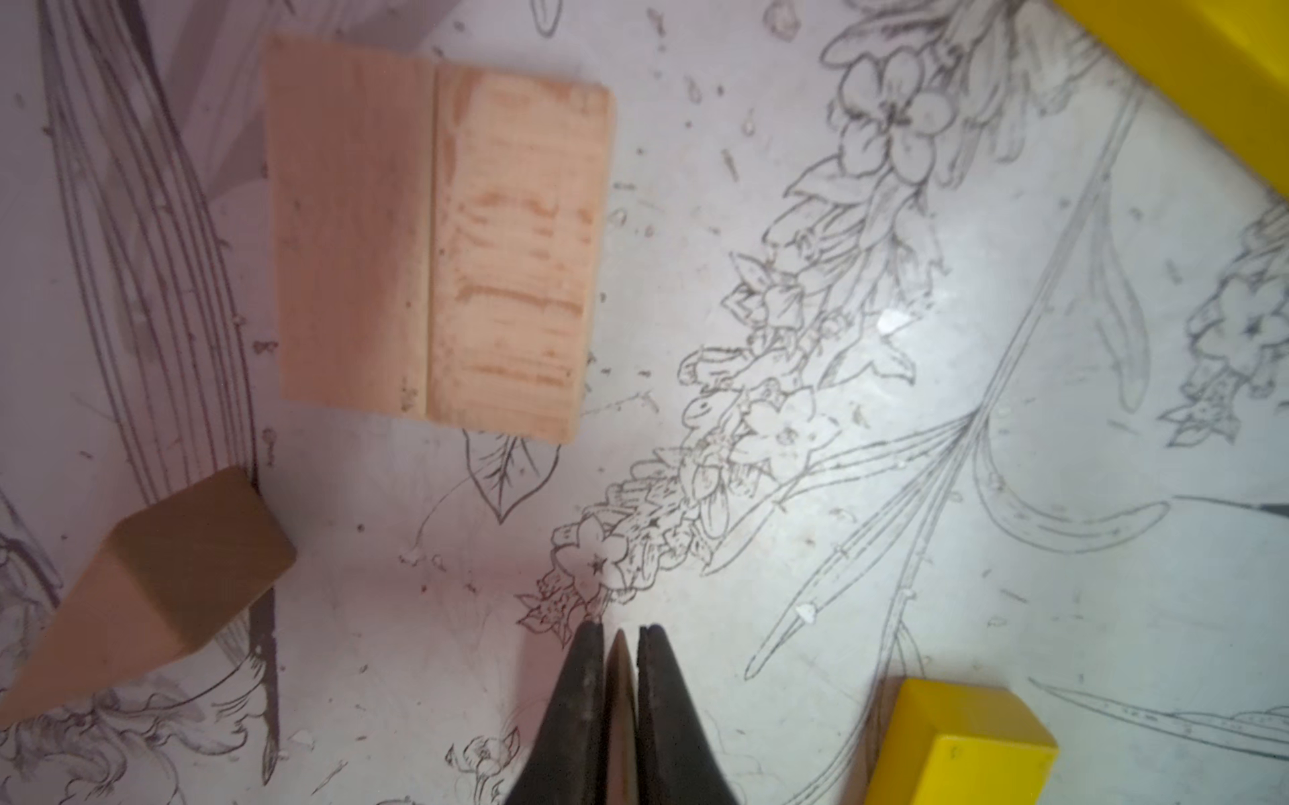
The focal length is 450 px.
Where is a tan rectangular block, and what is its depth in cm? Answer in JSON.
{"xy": [526, 132], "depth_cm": 7.5}
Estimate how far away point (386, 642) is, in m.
0.123
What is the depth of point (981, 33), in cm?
8.1
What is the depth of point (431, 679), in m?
0.125
